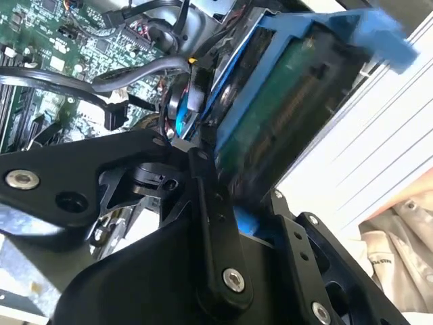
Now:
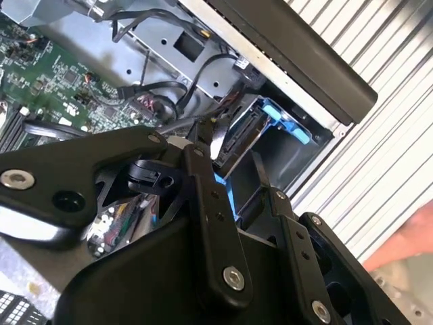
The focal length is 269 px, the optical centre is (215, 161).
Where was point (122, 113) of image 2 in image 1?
[116, 45]
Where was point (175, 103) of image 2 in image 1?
[172, 26]
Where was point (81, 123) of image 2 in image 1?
[74, 61]
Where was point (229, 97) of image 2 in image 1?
[235, 13]
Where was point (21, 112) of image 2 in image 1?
[6, 53]
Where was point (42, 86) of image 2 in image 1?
[22, 19]
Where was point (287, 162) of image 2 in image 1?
hidden
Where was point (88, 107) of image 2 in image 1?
[78, 42]
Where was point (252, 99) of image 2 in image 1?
[258, 15]
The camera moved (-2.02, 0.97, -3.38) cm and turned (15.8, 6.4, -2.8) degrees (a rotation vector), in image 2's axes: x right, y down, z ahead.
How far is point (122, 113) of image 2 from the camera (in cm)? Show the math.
Same point in image 1: (116, 45)
Lens distortion: small
Corrected for the turn = (116, 45) rotated by (-15.8, -6.4, 2.8) degrees = (94, 117)
Shift in x = 94 - 122 = -28 px
Pixels from centre = 94 - 215 = -121 px
Depth = (focal length × move right - pixels from centre × move ahead) / shift = (269 × (-2.02) - (-121) × (-3.38)) / (-28) = (-543.38 - 408.98) / (-28) = -952.36 / (-28) = 34.0 cm
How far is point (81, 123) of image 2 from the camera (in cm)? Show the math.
Same point in image 1: (74, 61)
Lens distortion: small
Corrected for the turn = (74, 61) rotated by (-15.8, -6.4, 2.8) degrees = (48, 128)
Shift in x = 48 - 81 = -33 px
Pixels from centre = 48 - 215 = -167 px
Depth = (focal length × move right - pixels from centre × move ahead) / shift = (269 × (-2.02) - (-167) × (-3.38)) / (-33) = (-543.38 - 564.46) / (-33) = -1107.84 / (-33) = 33.6 cm
